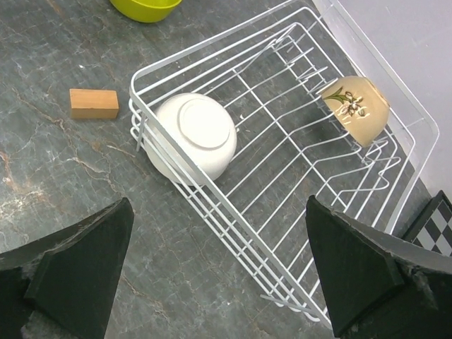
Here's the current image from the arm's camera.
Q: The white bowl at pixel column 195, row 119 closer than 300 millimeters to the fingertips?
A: yes
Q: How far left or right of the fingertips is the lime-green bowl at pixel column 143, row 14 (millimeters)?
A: Around 103 millimeters left.
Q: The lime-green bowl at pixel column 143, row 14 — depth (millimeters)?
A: Estimated at 405 millimeters.
